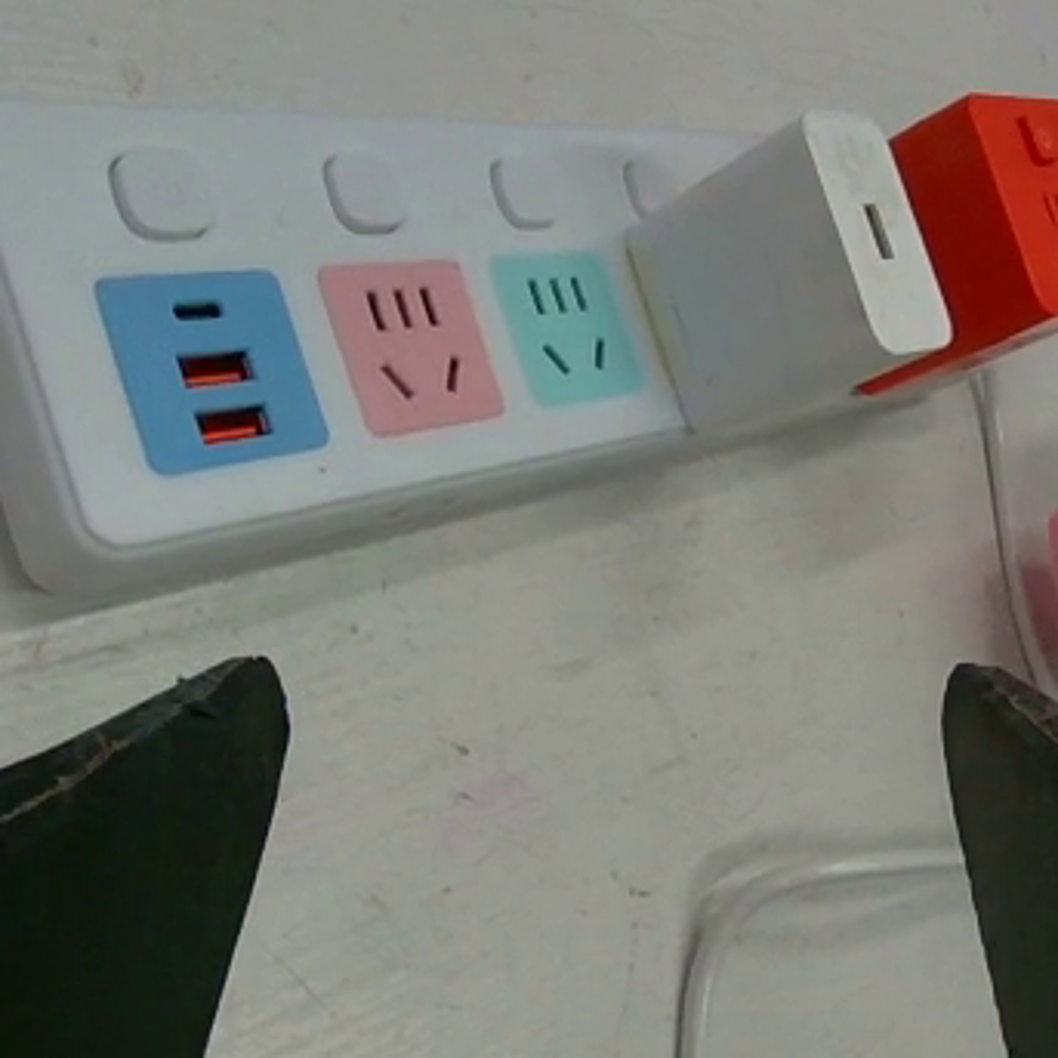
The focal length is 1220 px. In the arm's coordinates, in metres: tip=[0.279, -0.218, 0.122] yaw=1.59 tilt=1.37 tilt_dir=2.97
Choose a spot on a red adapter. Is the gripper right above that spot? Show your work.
Red adapter: at (1016, 220)
Going straight down, the gripper lands at: (234, 812)
Gap right in the image ≈ 0.132 m
Gap up in the image ≈ 0.148 m
Image right, in the arm's axes = (cos(yaw), sin(yaw)) = (cos(1.59), sin(1.59)) = (-0.019, 1.000)
Image up, in the arm's axes = (-sin(yaw), cos(yaw)) = (-1.000, -0.019)
Move = gap right × image right + gap up × image up = 0.132 × (-0.019, 1.000) + 0.148 × (-1.000, -0.019) = (-0.151, 0.129) m
Target = tip + move = (0.279, -0.218) + (-0.151, 0.129) = (0.128, -0.089) m
Distance to move = √((-0.151)² + 0.129²) = 0.199 m
Lined up (within 0.02 m)? 0.199 ≥ 0.02, so no
